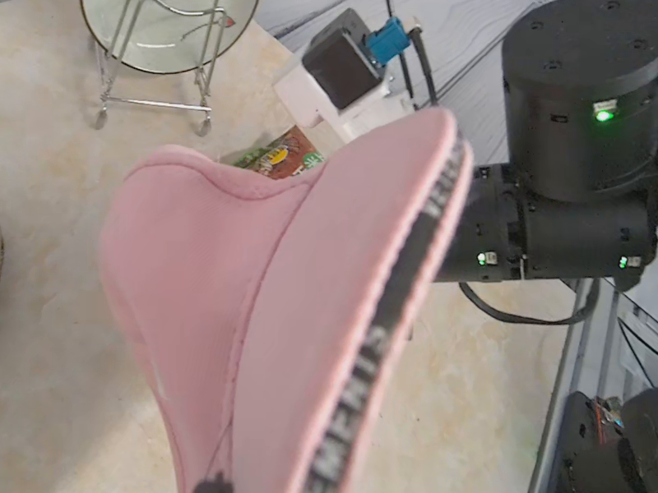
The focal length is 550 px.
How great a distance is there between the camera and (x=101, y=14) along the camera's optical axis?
18.57 inches

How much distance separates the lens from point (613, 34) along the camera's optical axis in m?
0.218

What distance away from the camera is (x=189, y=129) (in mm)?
568

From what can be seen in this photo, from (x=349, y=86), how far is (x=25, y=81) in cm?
38.8

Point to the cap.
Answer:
(234, 275)

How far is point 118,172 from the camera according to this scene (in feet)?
1.611

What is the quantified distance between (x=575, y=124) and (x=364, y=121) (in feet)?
0.294

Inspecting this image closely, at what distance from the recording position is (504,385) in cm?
60.1

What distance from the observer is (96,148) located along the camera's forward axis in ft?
1.608

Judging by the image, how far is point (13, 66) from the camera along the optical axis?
48.8 centimetres

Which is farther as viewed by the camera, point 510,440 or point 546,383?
point 546,383

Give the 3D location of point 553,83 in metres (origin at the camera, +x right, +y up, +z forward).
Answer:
(0.078, 0.056, 0.213)

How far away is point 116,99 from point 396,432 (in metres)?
0.393

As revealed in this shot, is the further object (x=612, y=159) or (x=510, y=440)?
(x=510, y=440)

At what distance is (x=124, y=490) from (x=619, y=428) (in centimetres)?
47.7

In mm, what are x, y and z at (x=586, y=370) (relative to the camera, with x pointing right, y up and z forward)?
(258, -116, 655)

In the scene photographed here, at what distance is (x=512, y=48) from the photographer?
224 millimetres
